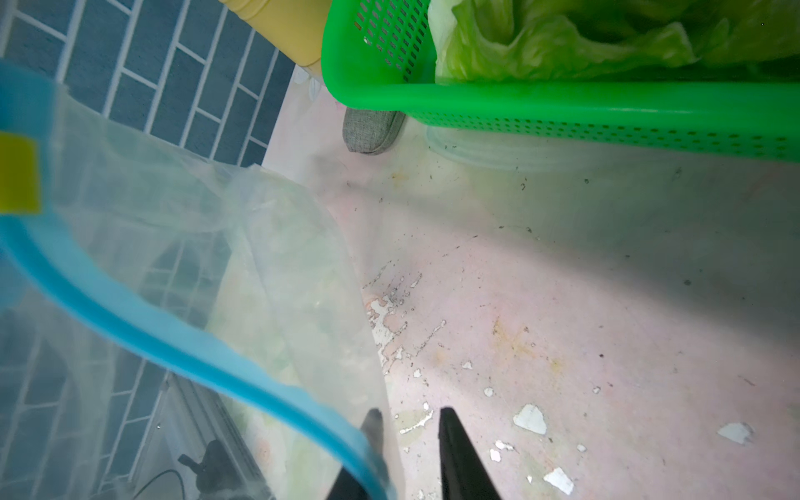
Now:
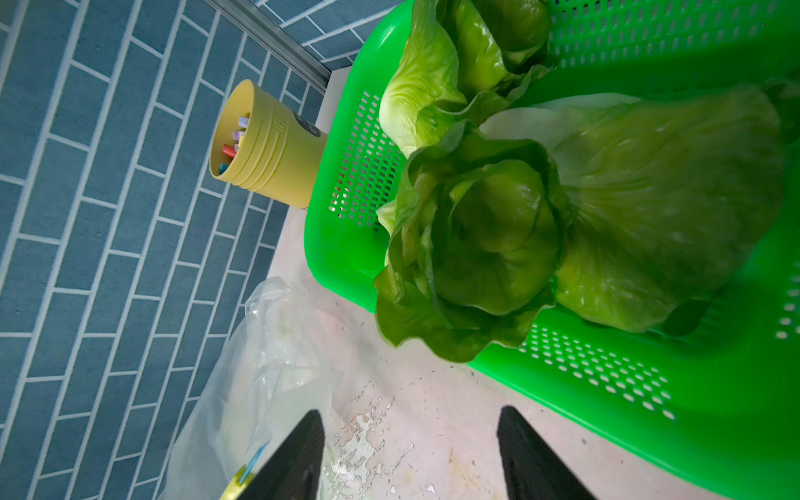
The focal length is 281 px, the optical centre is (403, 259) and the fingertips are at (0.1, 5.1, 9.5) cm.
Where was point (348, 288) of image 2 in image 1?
[386, 91]
